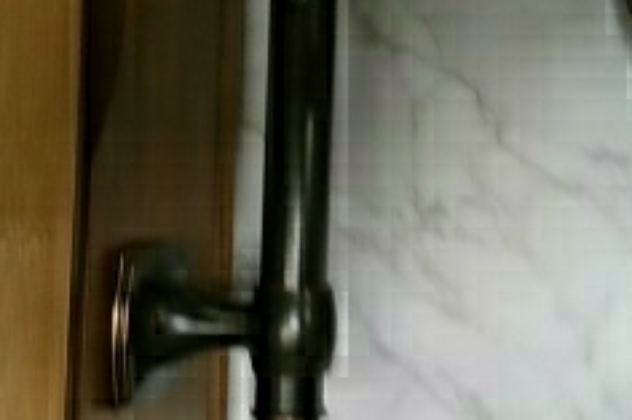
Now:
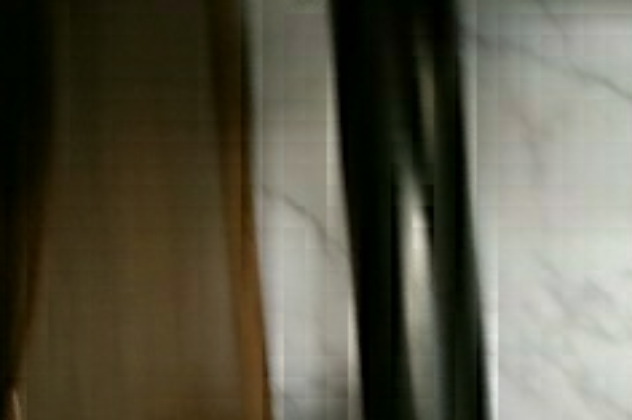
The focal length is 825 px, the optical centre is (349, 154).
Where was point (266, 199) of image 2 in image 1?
[246, 128]
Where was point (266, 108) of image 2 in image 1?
[253, 71]
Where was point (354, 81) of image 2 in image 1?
[280, 45]
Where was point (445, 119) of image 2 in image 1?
[323, 70]
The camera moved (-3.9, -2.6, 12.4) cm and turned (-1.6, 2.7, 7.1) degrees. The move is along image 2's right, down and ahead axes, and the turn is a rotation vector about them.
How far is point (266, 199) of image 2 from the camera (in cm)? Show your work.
Same point in image 1: (246, 128)
Lens distortion: small
With the camera's turn undone = (246, 128) rotated by (1.6, -2.7, -7.1) degrees = (202, 120)
Disparity in y = 120 − 199 = -79 px
Pixels from centre = 120 − 154 = -34 px
Depth = (focal length × move down − pixels from centre × move ahead) / disparity = (825 × (-2.6) − (-34) × 12.4) / (-79) = (-2145 − (-421.6)) / (-79) = -1723.4 / (-79) = 21.8 cm
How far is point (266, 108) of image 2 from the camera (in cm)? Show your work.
Same point in image 1: (253, 71)
Lens distortion: small
With the camera's turn undone = (253, 71) rotated by (1.6, -2.7, -7.1) degrees = (202, 62)
Disparity in x = 202 − 266 = -64 px
Pixels from centre = 202 − 349 = -147 px
Depth = (focal length × move right − pixels from centre × move ahead) / disparity = (825 × (-3.9) − (-147) × 12.4) / (-64) = (-3217.5 − (-1822.8)) / (-64) = -1394.7 / (-64) = 21.8 cm
